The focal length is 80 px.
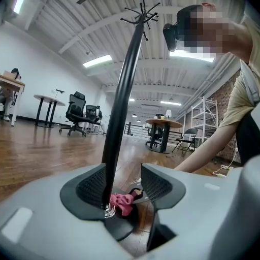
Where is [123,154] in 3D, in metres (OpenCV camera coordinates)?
(-0.089, 0.356, 1.070)

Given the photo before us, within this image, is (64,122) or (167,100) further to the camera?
(167,100)

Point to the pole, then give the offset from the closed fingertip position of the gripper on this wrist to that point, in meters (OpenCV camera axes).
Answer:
[120, 112], offset (-0.027, -0.098, 0.094)

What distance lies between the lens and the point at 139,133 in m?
4.786

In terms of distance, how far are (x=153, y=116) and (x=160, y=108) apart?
948mm

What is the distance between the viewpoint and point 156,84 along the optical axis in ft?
11.168

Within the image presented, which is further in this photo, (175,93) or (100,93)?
(100,93)

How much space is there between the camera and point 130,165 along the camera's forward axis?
2.409ft

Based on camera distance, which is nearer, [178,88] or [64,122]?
[64,122]

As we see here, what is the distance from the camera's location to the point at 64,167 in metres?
0.383

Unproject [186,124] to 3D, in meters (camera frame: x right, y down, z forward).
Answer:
(3.764, -0.326, 4.493)

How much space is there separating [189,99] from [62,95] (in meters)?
5.936

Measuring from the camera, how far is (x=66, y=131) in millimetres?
1588

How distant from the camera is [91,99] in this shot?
3644 millimetres

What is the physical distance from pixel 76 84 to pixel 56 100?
6.343 feet

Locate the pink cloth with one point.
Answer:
(123, 202)

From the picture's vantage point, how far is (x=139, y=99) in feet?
17.444

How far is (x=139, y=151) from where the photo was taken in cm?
142.7

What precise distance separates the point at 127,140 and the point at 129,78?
2628mm
